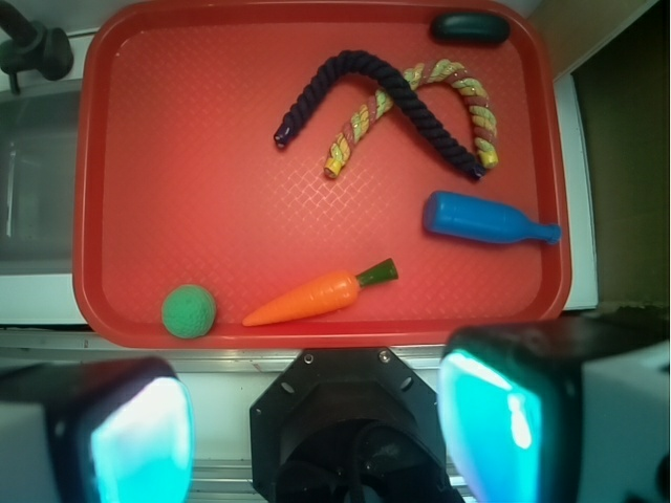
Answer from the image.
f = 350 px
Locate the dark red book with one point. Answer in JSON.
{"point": null}
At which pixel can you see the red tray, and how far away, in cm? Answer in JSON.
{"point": [316, 304], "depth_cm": 26.8}
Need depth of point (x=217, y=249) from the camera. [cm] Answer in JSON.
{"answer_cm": 28.6}
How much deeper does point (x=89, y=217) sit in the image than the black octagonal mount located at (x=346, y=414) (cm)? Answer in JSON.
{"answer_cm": 7.0}
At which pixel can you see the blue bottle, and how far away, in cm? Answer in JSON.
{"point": [484, 220], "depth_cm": 26.3}
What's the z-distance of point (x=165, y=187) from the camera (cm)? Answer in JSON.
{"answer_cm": 28.8}
